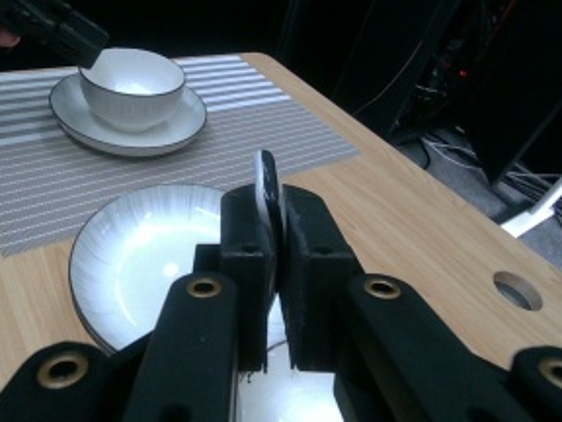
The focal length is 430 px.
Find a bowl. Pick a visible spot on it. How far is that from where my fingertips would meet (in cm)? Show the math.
Where the fingertips would meet: at (259, 227), depth ≈ 11.2 cm
Bowl: at (133, 83), depth ≈ 51.3 cm
Ahead = object depth − fingertip depth = 51.3 − 11.2 = 40.1 cm
Right of the fingertips ≈ -12.0 cm
Down from the fingertips ≈ -15.1 cm
Straight-line distance = √(ahead² + right² + down²) = √(40.1² + (-12.0)² + (-15.1)²) = 44.5 cm
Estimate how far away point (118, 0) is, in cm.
139.0
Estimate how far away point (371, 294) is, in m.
0.068
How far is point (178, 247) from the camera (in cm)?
36.8
